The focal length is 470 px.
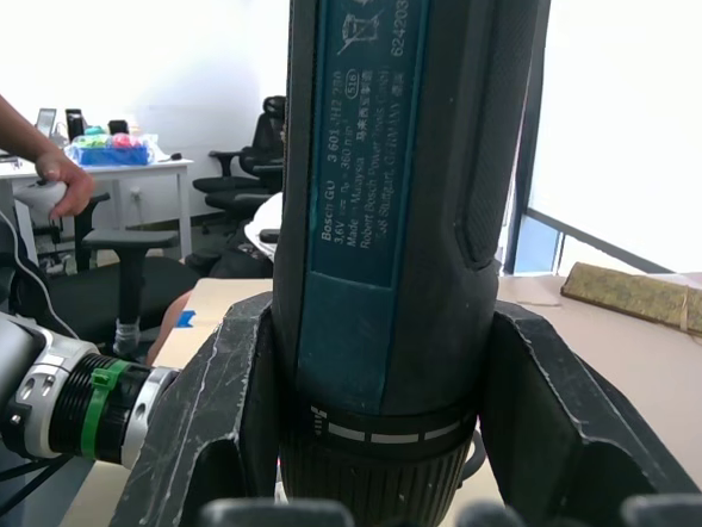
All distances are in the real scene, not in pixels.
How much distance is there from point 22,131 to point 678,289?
36.89 inches

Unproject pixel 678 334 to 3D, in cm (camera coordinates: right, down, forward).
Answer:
(38.5, 8.3, 55.5)

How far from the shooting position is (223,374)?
0.210ft

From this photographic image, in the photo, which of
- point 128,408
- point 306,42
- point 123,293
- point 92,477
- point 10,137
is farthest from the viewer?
point 123,293

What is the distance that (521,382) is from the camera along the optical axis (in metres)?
0.070

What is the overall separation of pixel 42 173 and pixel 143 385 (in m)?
0.600

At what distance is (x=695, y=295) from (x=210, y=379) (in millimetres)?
665

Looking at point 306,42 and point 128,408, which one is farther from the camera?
point 128,408

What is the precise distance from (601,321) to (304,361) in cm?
59.3

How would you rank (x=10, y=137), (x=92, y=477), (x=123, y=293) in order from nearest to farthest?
(x=92, y=477) → (x=10, y=137) → (x=123, y=293)

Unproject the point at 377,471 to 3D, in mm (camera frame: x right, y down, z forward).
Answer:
(4, 34, 76)

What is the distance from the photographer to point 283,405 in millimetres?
81

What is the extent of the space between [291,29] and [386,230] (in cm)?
3.0

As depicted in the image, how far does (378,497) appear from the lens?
3.09 inches

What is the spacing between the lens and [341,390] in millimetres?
71

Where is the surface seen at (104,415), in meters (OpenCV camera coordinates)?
(-0.132, 0.082, 0.248)

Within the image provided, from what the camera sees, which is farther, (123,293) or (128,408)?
(123,293)

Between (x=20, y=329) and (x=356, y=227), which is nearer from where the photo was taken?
(x=356, y=227)

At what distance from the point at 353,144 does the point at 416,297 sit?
2.2 cm

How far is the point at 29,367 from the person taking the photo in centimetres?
25.5

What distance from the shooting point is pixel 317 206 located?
0.064 metres

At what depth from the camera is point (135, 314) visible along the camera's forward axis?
131.7 centimetres

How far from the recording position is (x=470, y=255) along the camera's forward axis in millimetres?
65
